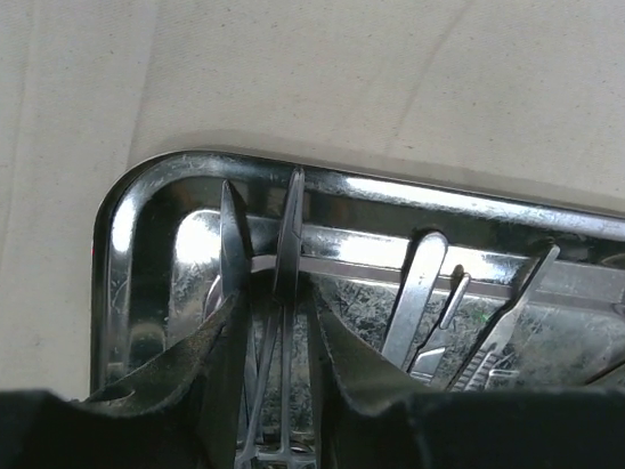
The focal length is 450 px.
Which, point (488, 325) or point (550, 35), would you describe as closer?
point (550, 35)

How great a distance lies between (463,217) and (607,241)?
5.4cm

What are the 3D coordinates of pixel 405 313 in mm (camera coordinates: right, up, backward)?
(34, -28, -162)

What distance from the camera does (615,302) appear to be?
167mm

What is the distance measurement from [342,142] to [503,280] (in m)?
0.08

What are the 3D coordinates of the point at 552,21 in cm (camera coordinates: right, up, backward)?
(7.1, 6.3, -13.0)

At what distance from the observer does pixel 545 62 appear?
0.14 metres

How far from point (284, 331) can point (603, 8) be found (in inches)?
5.65

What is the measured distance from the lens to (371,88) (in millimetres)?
134

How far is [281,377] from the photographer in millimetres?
169

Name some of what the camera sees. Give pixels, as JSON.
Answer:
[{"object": "thin silver ring-handled instrument", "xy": [286, 219]}]

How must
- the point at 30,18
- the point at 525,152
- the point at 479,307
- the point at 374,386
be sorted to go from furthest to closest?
the point at 479,307 → the point at 525,152 → the point at 30,18 → the point at 374,386

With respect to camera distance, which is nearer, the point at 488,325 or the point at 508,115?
the point at 508,115

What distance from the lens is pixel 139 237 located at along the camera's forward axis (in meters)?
0.14

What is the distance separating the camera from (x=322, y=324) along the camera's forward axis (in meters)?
0.11

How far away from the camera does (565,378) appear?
17.8cm

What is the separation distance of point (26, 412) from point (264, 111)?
11.4cm

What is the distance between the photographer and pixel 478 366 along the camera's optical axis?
17.3 centimetres
